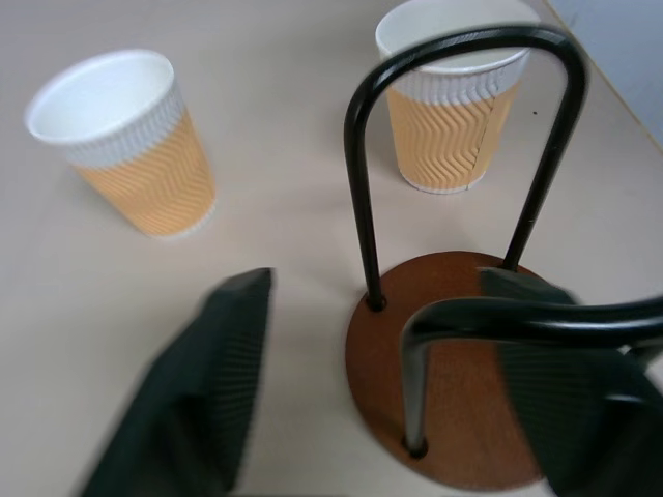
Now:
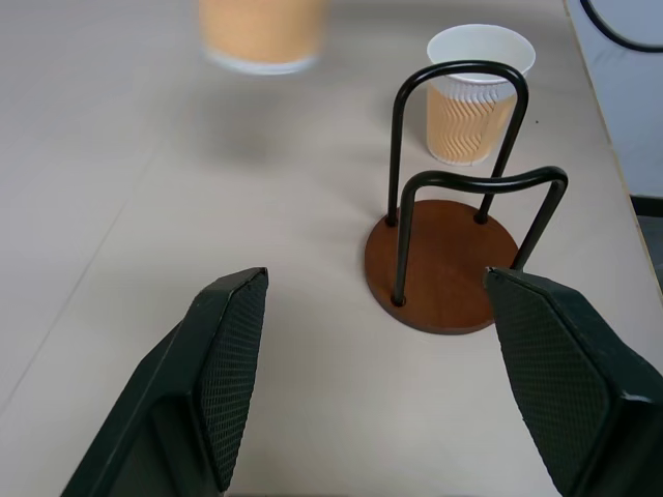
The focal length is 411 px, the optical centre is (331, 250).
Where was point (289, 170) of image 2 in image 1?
[215, 244]
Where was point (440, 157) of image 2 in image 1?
[423, 186]
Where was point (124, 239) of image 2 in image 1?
out of view
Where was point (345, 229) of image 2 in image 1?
[309, 324]
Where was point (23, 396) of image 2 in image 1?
out of view
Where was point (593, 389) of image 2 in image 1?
on the gripper
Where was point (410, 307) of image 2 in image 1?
[436, 452]
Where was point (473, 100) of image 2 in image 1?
[462, 101]
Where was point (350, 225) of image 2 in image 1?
[316, 316]
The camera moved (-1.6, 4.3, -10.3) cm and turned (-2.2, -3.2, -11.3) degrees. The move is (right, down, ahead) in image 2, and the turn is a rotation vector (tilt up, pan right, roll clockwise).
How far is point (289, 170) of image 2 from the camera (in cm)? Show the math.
In image 1: (215, 244)
Lens distortion: small
Corrected for the turn = (215, 244) rotated by (2.2, 3.2, 11.3) degrees = (244, 208)
Shift in x = 244 − 289 = -45 px
Pixels from centre = 244 − 331 = -87 px
Depth = (focal length × move right − pixels from centre × move ahead) / shift = (411 × (-1.6) − (-87) × (-10.3)) / (-45) = (-657.6 − 896.1) / (-45) = -1553.7 / (-45) = 34.5 cm
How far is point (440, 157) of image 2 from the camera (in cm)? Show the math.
In image 1: (423, 186)
Lens distortion: small
Corrected for the turn = (423, 186) rotated by (2.2, 3.2, 11.3) degrees = (461, 191)
Shift in y = 191 − 157 = 34 px
Pixels from centre = 191 − 250 = -59 px
Depth = (focal length × move down − pixels from centre × move ahead) / shift = (411 × 4.3 − (-59) × (-10.3)) / 34 = (1767.3 − 607.7) / 34 = 1159.6 / 34 = 34.1 cm
